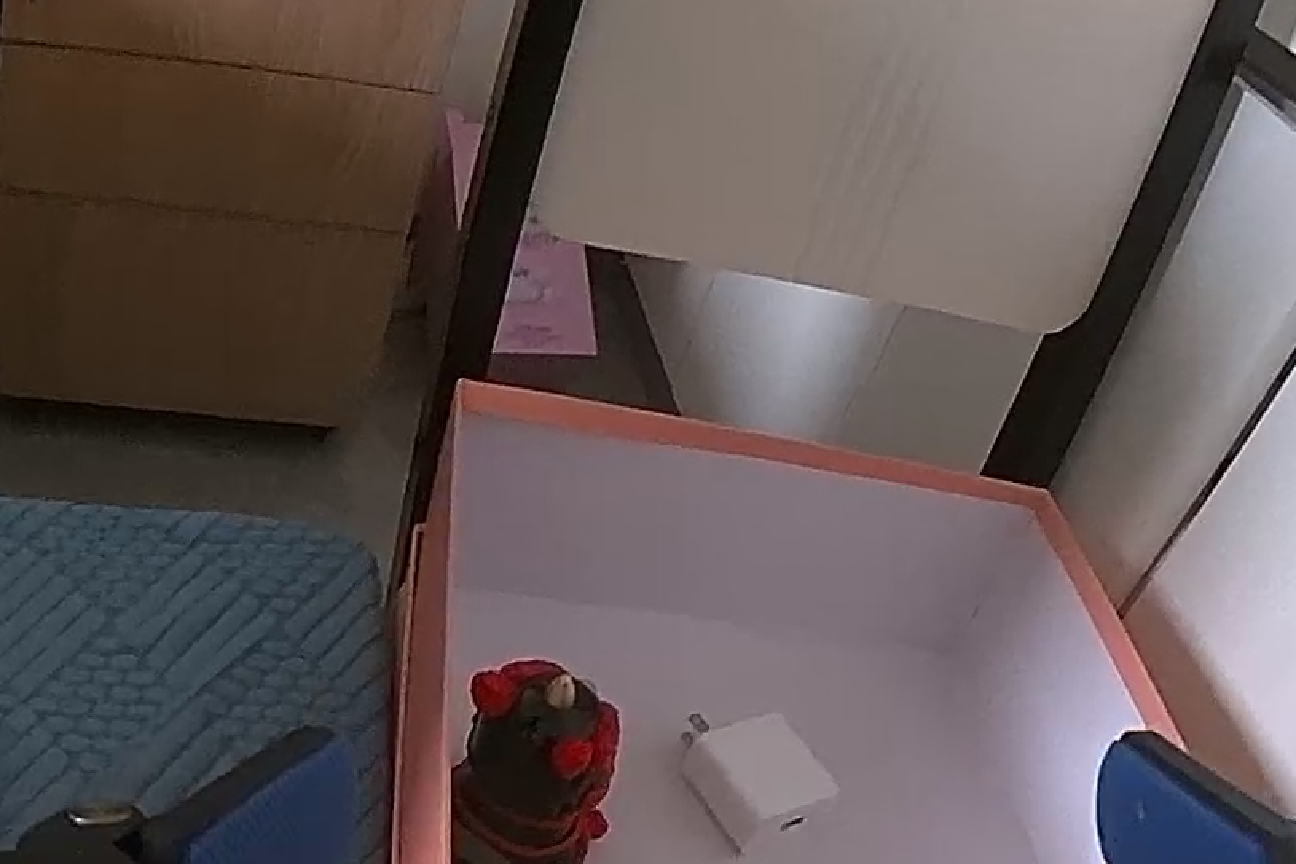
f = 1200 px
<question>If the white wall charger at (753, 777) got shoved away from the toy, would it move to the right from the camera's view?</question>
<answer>Yes.</answer>
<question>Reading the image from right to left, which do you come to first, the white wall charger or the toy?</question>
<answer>The white wall charger.</answer>
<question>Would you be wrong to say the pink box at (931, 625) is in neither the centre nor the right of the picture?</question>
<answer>Yes.</answer>
